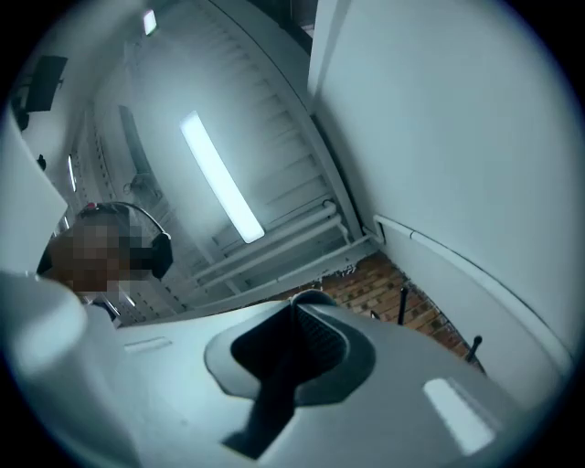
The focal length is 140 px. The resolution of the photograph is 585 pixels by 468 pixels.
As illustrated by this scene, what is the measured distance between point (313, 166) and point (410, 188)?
91.3 cm

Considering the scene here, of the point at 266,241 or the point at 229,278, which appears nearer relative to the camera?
the point at 266,241

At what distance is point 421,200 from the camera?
0.402 meters

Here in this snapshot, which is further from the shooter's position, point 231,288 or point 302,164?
point 231,288

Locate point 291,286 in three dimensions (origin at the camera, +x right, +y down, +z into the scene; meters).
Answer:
(-0.029, 0.489, 1.225)

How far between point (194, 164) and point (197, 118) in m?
0.575

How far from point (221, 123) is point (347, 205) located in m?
1.454

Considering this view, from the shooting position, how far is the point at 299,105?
864 millimetres

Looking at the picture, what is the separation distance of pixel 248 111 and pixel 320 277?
1673 mm

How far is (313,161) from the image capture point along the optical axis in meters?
1.167

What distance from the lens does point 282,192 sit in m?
1.284

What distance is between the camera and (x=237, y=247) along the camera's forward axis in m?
1.513

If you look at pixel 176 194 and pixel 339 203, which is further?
pixel 176 194

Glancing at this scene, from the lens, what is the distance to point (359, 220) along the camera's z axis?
122.1 cm

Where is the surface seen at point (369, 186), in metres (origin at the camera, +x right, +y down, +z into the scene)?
(0.464, -0.287, 0.767)

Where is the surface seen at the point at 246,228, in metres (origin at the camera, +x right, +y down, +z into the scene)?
(-0.375, -0.036, 1.047)

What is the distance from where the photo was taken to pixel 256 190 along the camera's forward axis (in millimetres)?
1292

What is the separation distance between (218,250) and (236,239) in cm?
26.8

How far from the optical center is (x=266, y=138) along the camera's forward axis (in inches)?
43.90

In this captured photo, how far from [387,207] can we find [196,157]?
1365 mm

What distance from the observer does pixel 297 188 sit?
1.264 metres
